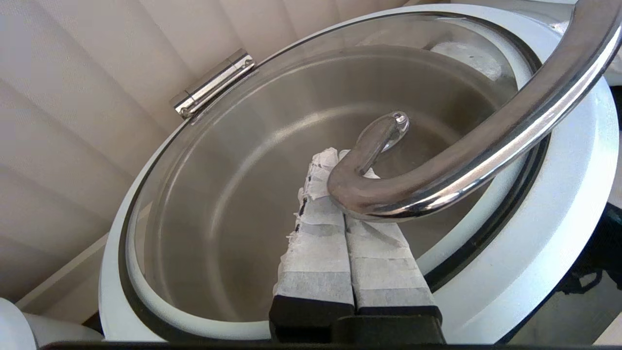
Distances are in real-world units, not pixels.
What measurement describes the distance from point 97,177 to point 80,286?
0.151 meters

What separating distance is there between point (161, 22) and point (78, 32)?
0.082m

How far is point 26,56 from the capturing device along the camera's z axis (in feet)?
1.024

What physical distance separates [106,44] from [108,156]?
142 mm

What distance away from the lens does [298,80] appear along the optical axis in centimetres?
36.7

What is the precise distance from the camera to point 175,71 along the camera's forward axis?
1.308 feet

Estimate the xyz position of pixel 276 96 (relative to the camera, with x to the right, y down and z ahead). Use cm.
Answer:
(-4.2, -9.9, 37.7)

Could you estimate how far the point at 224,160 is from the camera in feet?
1.200

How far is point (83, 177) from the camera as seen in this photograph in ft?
1.339

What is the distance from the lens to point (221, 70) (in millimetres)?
389

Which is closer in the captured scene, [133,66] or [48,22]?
[48,22]

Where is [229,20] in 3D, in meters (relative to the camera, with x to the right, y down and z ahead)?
(-0.104, -0.201, 0.398)

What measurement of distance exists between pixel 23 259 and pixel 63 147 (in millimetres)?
171

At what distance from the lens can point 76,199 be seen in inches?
16.45

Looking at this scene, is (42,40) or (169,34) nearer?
(42,40)

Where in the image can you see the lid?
(218, 204)

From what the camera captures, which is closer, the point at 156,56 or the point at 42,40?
the point at 42,40

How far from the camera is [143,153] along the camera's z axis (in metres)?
0.435
